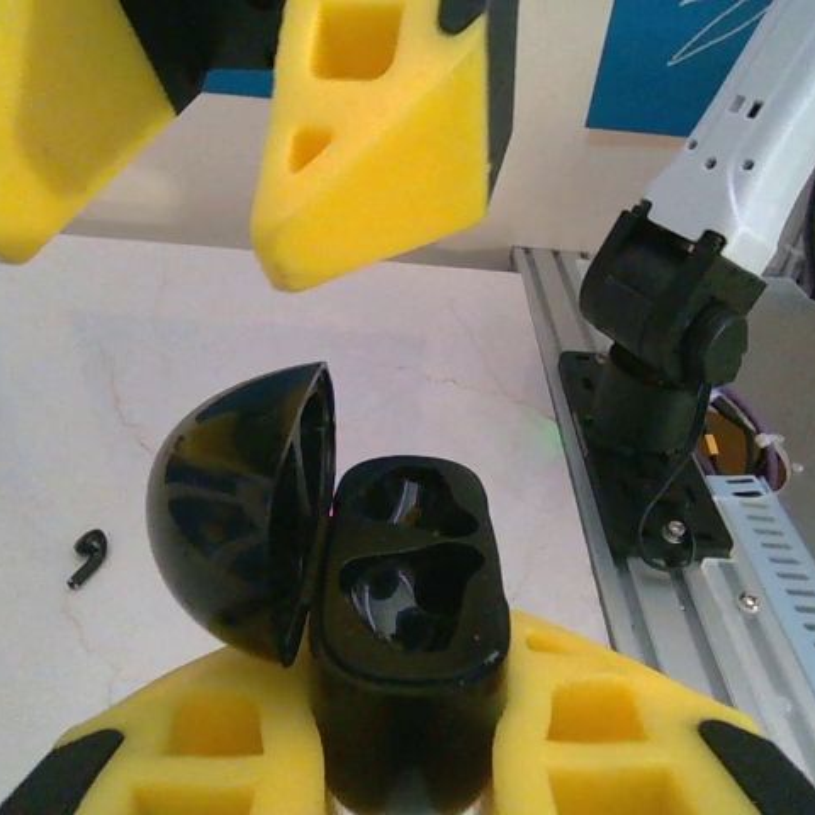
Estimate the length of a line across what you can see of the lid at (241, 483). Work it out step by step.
Actual span ≈ 3.1 cm
Opposite edges: (212, 633), (263, 376)
Span in the image = √((263 − 212)² + (633 − 376)²) = 262 px
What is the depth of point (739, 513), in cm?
40.4
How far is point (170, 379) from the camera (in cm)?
46.8
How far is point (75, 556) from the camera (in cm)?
34.2
